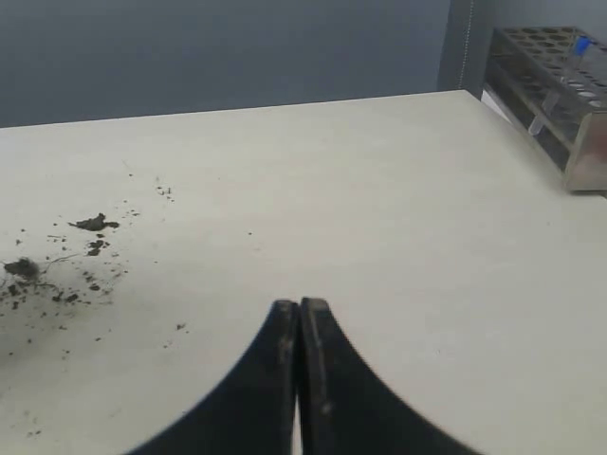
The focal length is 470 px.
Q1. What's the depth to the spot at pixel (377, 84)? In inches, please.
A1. Depth: 39.3 inches.

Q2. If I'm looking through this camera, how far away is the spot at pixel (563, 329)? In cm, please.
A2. Looks like 33.6 centimetres.

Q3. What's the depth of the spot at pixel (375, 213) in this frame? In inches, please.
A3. 18.0 inches.

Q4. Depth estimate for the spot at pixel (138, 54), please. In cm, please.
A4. Roughly 84.2 centimetres from the viewpoint.

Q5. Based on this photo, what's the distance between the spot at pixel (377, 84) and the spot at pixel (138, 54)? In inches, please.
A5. The distance is about 18.8 inches.

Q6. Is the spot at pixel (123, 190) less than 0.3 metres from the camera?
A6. no

